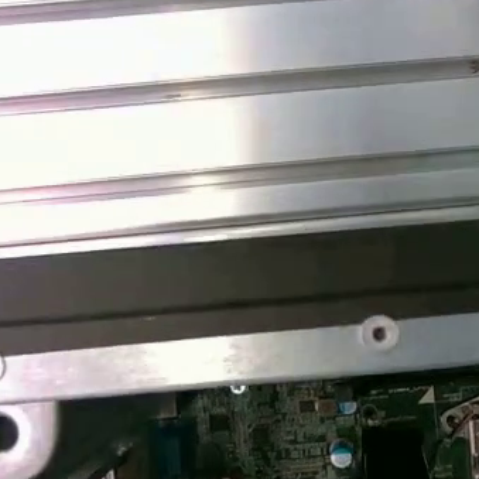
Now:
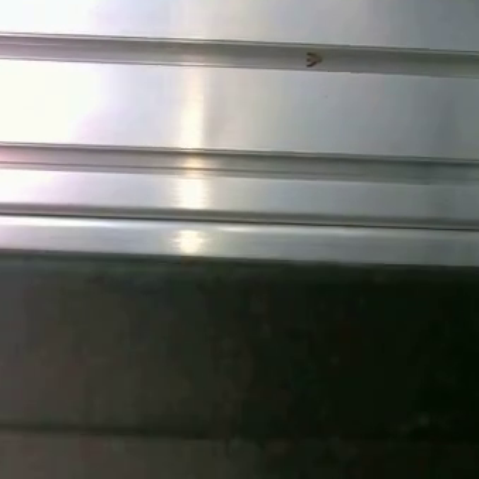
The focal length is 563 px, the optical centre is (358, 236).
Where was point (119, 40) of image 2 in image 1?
[317, 70]
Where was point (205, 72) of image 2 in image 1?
[391, 89]
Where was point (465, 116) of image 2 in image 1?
out of view
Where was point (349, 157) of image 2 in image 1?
out of view
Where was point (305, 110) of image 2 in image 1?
[477, 111]
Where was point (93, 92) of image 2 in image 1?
[301, 116]
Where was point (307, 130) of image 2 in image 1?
out of view
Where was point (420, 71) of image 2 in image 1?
out of view
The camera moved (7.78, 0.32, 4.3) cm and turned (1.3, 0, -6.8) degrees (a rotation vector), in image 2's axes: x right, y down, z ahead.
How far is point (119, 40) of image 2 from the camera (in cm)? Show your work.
In image 1: (317, 70)
Lens distortion: small
Corrected for the turn = (317, 70) rotated by (-1.3, 0, 6.8) degrees = (336, 80)
Shift in x = 336 - 119 = 217 px
Pixels from centre = 336 - 358 = -22 px
Depth = (focal length * move right - pixels from centre * move ahead) / shift = (563 * 7.78 - (-22) * 4.3) / 217 = (4380.14 - (-94.6)) / 217 = 4474.74 / 217 = 20.6 cm
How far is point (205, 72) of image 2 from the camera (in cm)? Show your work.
In image 1: (391, 89)
Lens distortion: small
Corrected for the turn = (391, 89) rotated by (-1.3, 0, 6.8) degrees = (407, 107)
Shift in x = 407 - 205 = 202 px
Pixels from centre = 407 - 358 = 49 px
Depth = (focal length * move right - pixels from centre * move ahead) / shift = (563 * 7.78 - 49 * 4.3) / 202 = (4380.14 - 210.7) / 202 = 4169.44 / 202 = 20.6 cm
